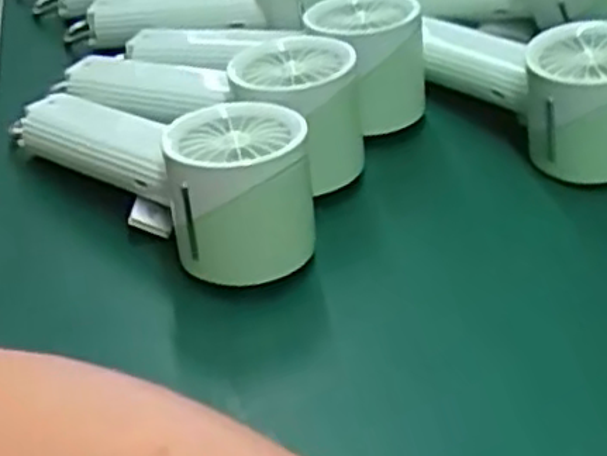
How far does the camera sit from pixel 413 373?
0.40 meters

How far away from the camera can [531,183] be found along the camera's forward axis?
464mm

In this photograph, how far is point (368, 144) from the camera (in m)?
0.46

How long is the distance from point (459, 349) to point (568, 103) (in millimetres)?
129

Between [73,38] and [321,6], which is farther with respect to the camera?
[73,38]

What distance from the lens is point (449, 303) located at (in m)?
0.42

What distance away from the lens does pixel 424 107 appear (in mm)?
485

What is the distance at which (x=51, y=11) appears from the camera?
60.0 centimetres

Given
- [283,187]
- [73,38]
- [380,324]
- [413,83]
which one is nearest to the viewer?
[283,187]

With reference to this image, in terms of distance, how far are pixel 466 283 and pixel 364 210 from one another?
6.3 centimetres

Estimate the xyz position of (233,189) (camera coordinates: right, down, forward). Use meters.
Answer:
(-0.028, -0.016, 0.349)

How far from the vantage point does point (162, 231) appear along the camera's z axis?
0.41 m

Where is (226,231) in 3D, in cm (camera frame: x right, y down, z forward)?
(-3.2, 0.1, 36.2)

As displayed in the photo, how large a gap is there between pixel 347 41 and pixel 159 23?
5.35 inches

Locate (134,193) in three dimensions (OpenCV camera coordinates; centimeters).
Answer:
(-8.0, -1.6, 41.4)

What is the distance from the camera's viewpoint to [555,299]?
1.408 ft

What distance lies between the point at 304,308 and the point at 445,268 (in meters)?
0.09

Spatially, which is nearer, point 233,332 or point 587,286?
point 233,332

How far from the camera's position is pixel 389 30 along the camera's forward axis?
43.5 centimetres

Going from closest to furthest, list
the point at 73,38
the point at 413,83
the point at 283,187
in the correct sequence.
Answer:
the point at 283,187 → the point at 413,83 → the point at 73,38

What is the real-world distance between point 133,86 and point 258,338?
0.563ft

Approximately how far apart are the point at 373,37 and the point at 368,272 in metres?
0.12

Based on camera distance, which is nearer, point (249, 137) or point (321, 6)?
point (249, 137)
